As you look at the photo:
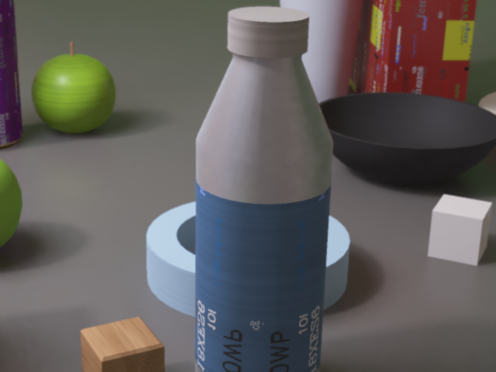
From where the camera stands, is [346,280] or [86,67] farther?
[86,67]

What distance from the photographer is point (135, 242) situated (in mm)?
535

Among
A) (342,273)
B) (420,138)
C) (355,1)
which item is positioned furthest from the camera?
(355,1)

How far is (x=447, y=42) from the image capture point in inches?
28.39

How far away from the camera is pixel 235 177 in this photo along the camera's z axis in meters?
0.34

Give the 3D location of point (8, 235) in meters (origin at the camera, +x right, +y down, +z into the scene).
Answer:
(-0.130, 0.027, 0.503)

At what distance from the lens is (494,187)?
0.63 metres

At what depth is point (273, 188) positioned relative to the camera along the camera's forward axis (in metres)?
0.34

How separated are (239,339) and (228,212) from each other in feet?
0.17

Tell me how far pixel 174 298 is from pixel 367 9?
0.42 m

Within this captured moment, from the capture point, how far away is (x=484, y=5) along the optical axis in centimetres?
129.6

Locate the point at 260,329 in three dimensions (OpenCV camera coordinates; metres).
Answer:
(0.005, 0.056, 0.360)

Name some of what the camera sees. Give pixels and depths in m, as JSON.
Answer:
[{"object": "bottle", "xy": [262, 204], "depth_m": 0.341}]

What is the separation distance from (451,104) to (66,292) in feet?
1.14

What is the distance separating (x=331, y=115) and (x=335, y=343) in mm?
276

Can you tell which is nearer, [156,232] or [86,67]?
[156,232]

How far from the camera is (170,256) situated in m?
0.46

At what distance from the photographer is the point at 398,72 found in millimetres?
727
